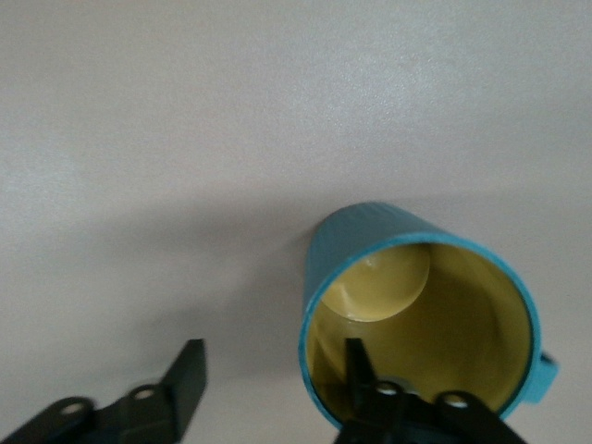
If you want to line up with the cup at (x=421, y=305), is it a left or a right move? right
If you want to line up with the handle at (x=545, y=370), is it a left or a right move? right
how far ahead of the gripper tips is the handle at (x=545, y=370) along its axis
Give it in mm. 28 millimetres
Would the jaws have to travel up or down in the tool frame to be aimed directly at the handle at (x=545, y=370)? down
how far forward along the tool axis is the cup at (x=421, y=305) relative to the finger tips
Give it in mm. 32 millimetres
